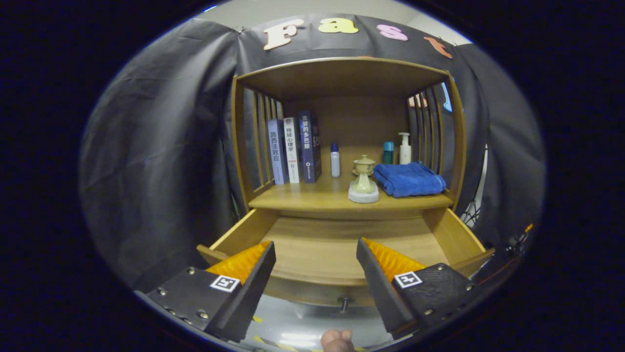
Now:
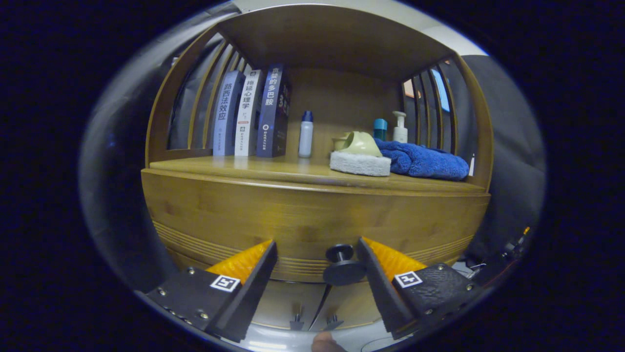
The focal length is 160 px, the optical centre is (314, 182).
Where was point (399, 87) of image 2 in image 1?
[405, 104]
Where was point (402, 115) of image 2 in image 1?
[406, 135]
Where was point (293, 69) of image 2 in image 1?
[315, 99]
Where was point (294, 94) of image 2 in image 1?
[321, 124]
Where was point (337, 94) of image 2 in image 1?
[354, 120]
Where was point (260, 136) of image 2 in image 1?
[305, 169]
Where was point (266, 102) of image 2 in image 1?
[305, 146]
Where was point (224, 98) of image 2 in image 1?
[274, 144]
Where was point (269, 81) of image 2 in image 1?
[303, 129]
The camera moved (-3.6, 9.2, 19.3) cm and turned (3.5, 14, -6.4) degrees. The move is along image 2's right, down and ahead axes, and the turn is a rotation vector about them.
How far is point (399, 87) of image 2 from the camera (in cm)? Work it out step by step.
In image 1: (405, 104)
Lens distortion: too large to triangulate
Depth ~ 42.8 cm
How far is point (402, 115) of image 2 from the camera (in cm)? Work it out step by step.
In image 1: (406, 135)
Lens distortion: too large to triangulate
Depth ~ 38.4 cm
